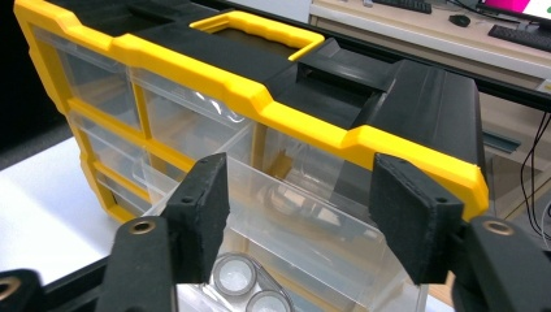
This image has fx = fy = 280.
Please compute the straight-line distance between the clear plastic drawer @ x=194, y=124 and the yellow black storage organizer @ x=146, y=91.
In the real scene, the clear plastic drawer @ x=194, y=124 and the yellow black storage organizer @ x=146, y=91 are separated by 50 mm, point to point.
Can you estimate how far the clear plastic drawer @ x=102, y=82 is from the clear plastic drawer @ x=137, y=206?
Going straight from the clear plastic drawer @ x=137, y=206 to the clear plastic drawer @ x=102, y=82 covers 163 mm.
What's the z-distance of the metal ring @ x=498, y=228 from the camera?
In camera coordinates, the metal ring @ x=498, y=228 has a depth of 82 mm.
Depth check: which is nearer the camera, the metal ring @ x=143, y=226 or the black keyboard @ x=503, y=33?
When the metal ring @ x=143, y=226 and the black keyboard @ x=503, y=33 are compared by distance to the camera, the closer is the metal ring.
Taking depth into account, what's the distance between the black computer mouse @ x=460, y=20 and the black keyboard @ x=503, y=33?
The distance separating the black computer mouse @ x=460, y=20 and the black keyboard @ x=503, y=33 is roughly 166 mm.
